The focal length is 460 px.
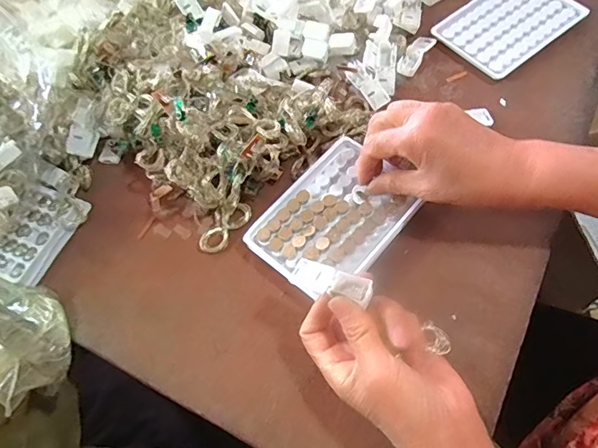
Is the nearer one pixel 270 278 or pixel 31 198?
pixel 270 278

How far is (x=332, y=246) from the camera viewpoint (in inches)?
14.15

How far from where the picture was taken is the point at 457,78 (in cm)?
43.8

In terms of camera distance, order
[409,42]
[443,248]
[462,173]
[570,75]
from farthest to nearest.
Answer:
[409,42] > [570,75] > [443,248] > [462,173]

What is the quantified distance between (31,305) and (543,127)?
47.0 centimetres

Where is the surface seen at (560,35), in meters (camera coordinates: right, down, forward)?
(0.260, -0.188, 0.439)

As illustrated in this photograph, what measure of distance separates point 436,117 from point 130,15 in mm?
364

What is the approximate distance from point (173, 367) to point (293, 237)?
0.442 ft

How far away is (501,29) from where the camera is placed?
453mm

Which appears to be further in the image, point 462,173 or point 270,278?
point 270,278

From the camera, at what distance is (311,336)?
12.31 inches

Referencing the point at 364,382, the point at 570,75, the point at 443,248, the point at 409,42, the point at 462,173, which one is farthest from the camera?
the point at 409,42

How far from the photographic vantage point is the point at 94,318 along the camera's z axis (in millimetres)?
395

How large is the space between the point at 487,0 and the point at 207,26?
295 millimetres

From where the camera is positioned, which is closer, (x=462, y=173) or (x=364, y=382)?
(x=364, y=382)

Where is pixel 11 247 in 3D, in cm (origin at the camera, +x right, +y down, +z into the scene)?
(-25.3, 2.1, 43.0)

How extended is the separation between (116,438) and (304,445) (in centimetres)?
53.6

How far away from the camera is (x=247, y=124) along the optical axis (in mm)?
395

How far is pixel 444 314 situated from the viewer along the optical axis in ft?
1.107

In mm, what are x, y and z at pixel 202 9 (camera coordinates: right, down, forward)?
(-100, -224, 491)

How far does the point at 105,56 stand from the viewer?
0.481 m

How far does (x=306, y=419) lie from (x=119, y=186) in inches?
10.97

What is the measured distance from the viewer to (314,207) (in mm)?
378
